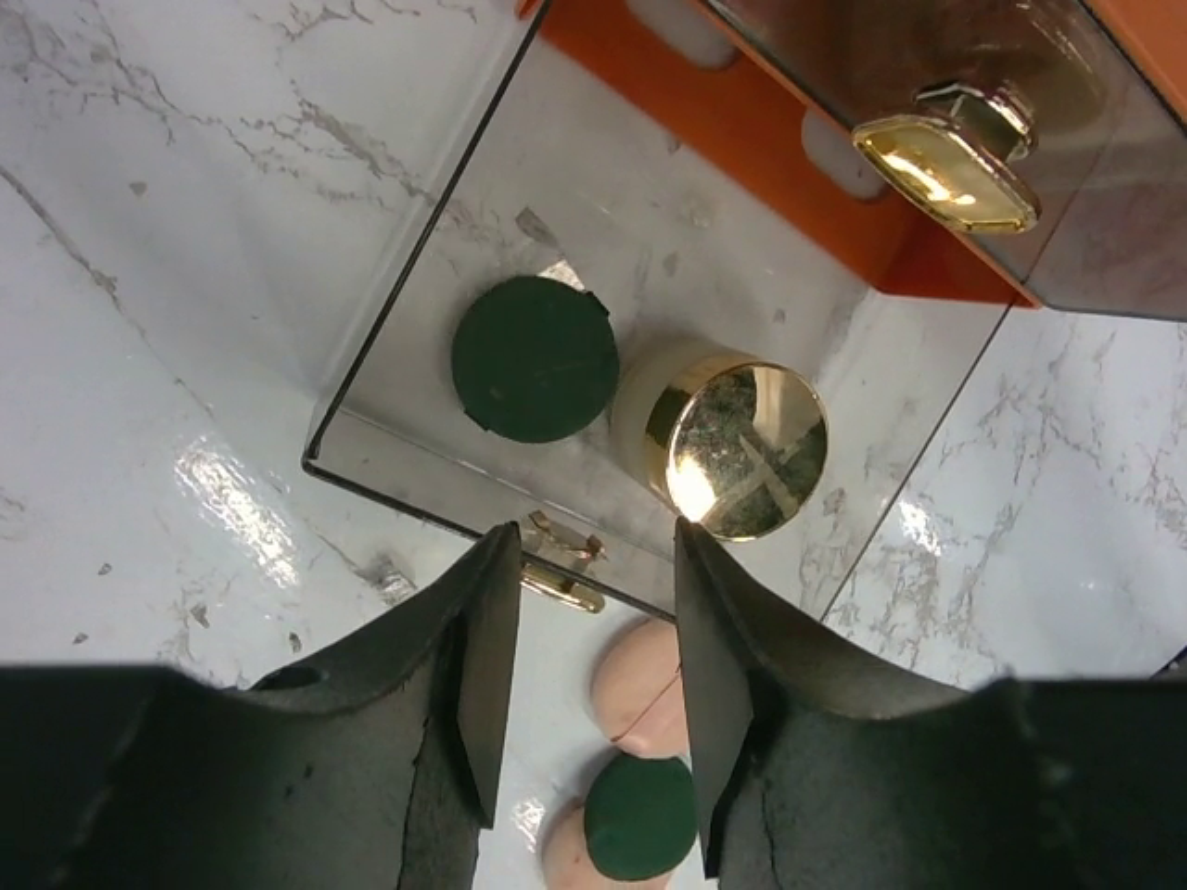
How wide does the hand have to open to take the dark green disc located at (x=533, y=360)? (Unit: cm) Roughly is fine.
5 cm

How wide does the hand have to open to take the round gold jar? (Unit: cm) Roughly is fine.
5 cm

The round gold jar length? (Unit: cm) Roughly is fine.
7 cm

Can you tell how far the dark green disc located at (x=533, y=360) is from the camera? (Unit: cm) Roughly is fine.
23 cm

